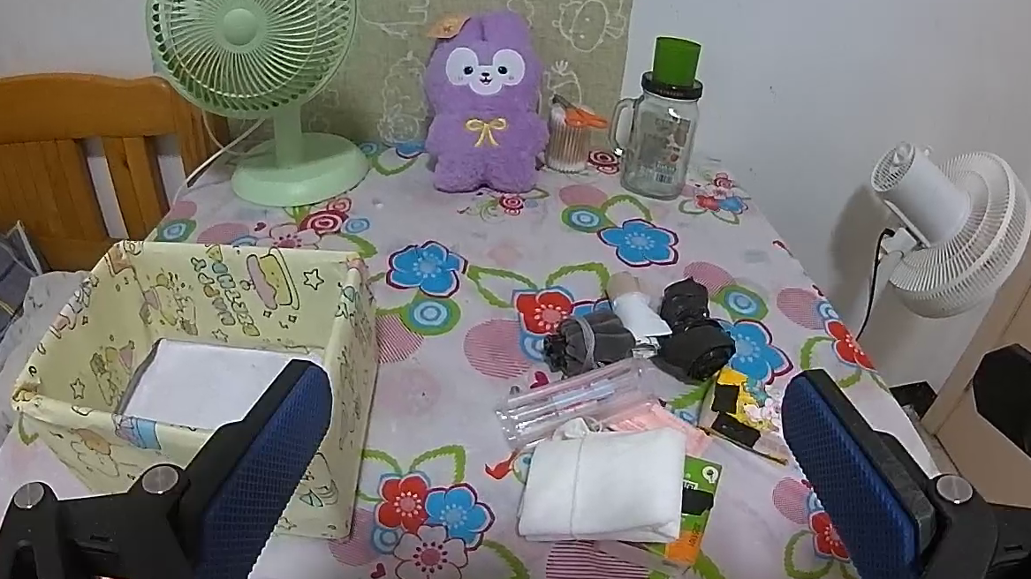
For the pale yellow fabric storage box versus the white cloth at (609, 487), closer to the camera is the white cloth.
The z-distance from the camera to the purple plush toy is 24 in.
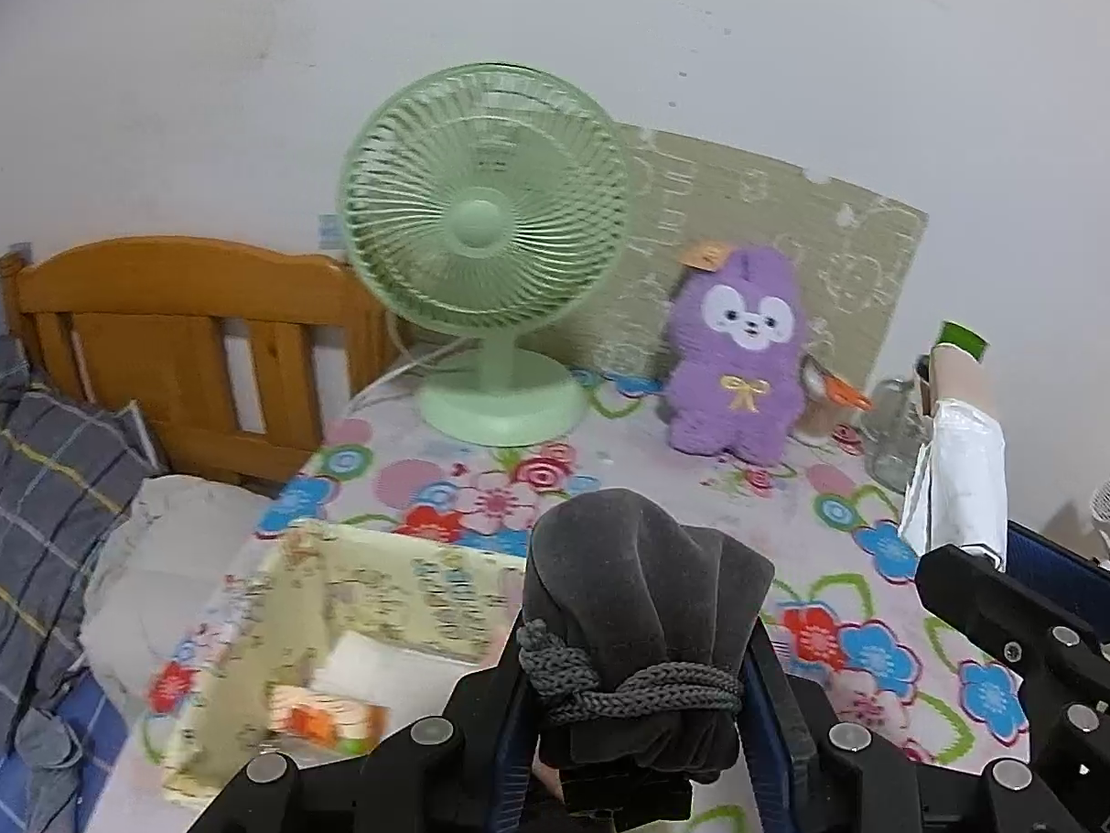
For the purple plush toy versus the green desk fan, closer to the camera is the green desk fan.
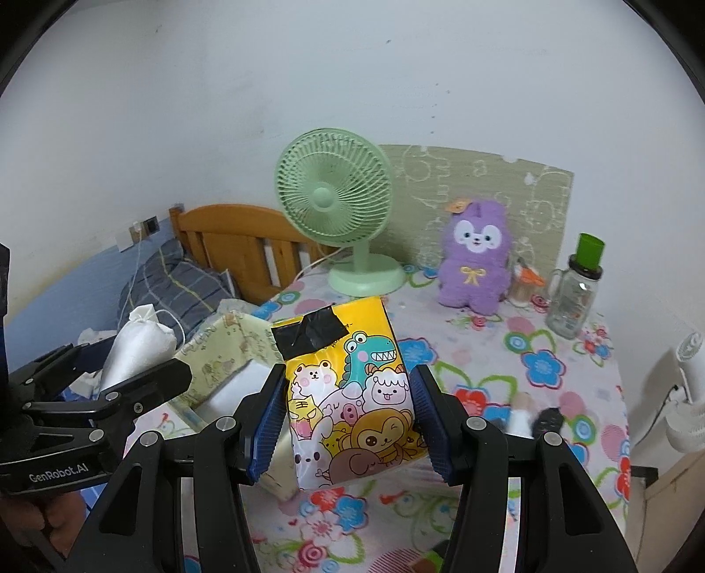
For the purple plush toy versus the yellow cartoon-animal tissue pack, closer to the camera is the yellow cartoon-animal tissue pack.
